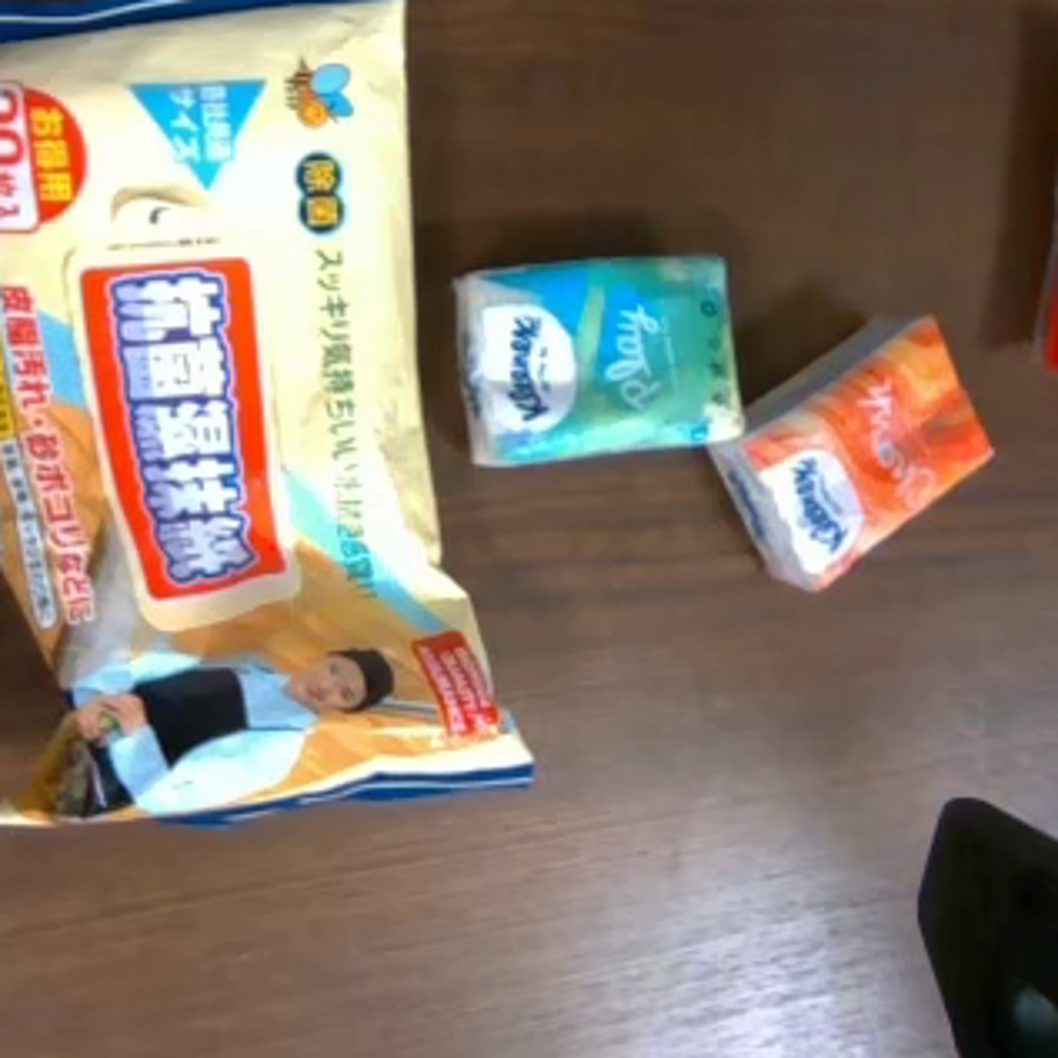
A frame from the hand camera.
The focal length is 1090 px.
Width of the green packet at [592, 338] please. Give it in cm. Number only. 5.3
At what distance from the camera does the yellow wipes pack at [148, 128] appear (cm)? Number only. 26.5
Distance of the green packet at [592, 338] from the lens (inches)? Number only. 11.8
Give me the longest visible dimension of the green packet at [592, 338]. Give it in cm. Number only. 7.5
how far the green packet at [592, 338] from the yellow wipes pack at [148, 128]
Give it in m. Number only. 0.128
